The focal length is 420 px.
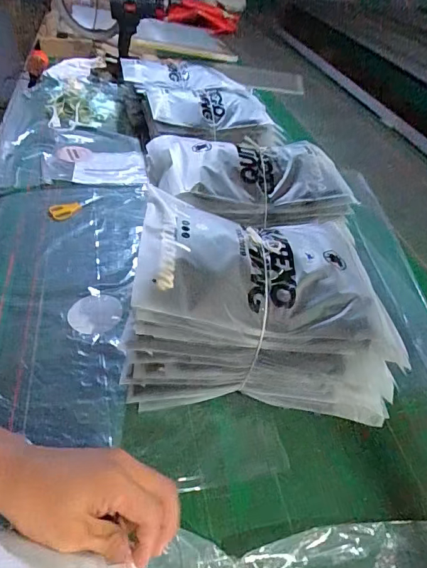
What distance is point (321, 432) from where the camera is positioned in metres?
0.597

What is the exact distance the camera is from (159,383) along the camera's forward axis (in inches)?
21.01

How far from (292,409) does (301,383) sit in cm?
6.8

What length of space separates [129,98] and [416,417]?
1273 mm

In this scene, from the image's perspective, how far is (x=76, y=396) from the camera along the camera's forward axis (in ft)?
1.928

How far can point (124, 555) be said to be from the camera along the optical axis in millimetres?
305

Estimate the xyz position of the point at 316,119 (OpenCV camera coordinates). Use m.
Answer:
(0.567, -0.904, 2.321)

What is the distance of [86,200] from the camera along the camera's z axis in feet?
3.186

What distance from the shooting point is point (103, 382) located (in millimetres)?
608

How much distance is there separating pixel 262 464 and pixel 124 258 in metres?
0.468

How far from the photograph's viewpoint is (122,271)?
0.803 meters

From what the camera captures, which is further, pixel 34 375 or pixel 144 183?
pixel 144 183

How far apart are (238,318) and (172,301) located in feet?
0.275

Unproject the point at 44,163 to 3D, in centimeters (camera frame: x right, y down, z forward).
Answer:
(-43.9, -31.4, 109.8)

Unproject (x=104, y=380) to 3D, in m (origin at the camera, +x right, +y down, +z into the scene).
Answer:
(-0.157, 0.139, 0.610)

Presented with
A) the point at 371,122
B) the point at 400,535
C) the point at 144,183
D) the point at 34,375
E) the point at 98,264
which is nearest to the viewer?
the point at 400,535

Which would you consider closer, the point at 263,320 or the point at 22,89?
the point at 263,320

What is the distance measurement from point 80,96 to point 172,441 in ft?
4.226

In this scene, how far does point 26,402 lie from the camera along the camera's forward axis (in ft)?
1.872

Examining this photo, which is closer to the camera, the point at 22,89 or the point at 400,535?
the point at 400,535

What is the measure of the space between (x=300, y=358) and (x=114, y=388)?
0.266 metres

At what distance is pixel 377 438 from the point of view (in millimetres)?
596

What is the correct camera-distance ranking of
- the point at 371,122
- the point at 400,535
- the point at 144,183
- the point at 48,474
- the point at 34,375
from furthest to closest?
1. the point at 371,122
2. the point at 144,183
3. the point at 34,375
4. the point at 400,535
5. the point at 48,474
